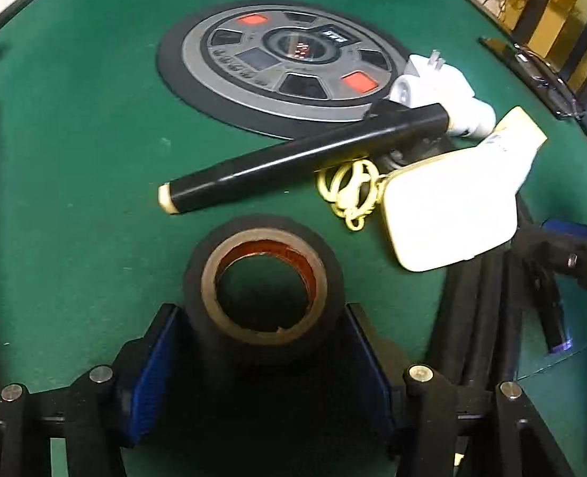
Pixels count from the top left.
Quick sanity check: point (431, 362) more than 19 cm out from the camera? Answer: No
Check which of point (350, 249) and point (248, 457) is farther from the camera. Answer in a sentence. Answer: Of point (350, 249) and point (248, 457), the camera is farther from point (350, 249).
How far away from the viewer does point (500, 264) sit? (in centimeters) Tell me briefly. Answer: The distance from the camera to point (500, 264) is 15.1 cm.
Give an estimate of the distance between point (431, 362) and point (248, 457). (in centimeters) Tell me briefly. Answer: The 3D distance between point (431, 362) and point (248, 457) comes to 8.3 cm.
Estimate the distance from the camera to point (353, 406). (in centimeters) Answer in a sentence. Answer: From where the picture was taken, point (353, 406) is about 11.6 cm away.
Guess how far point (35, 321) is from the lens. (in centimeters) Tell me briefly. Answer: Point (35, 321) sits 10.6 cm from the camera.
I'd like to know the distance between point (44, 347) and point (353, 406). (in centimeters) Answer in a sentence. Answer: The segment joining point (44, 347) and point (353, 406) has a length of 13.0 cm.
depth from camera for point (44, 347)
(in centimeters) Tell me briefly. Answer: The image puts point (44, 347) at a depth of 10.2 cm.
